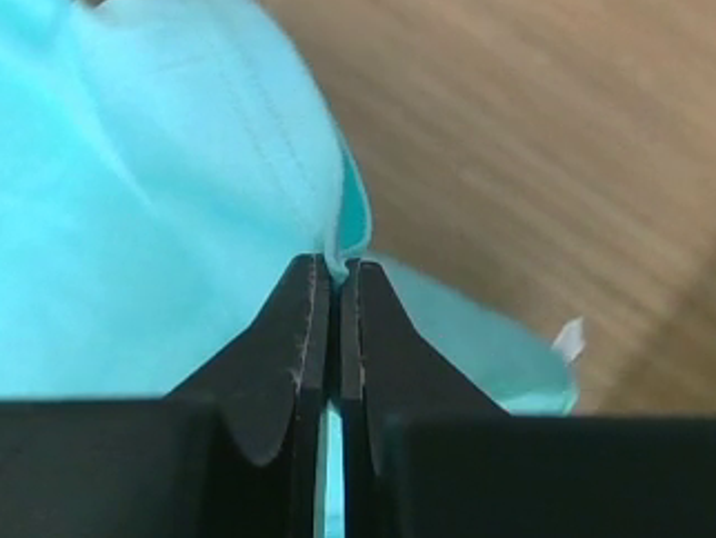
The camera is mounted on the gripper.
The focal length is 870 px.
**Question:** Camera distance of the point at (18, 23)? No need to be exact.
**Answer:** About 295 mm

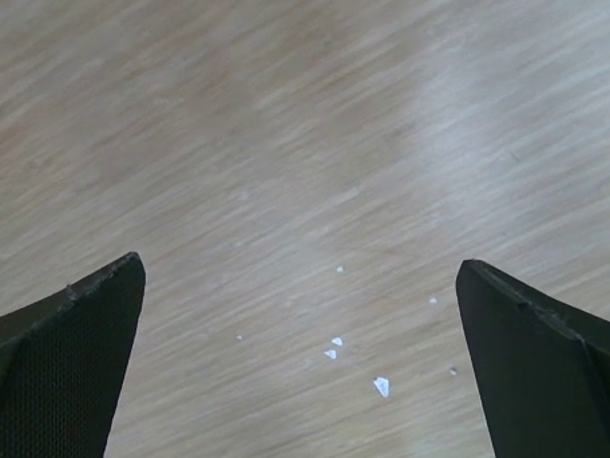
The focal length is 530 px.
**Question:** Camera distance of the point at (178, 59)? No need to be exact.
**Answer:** About 274 mm

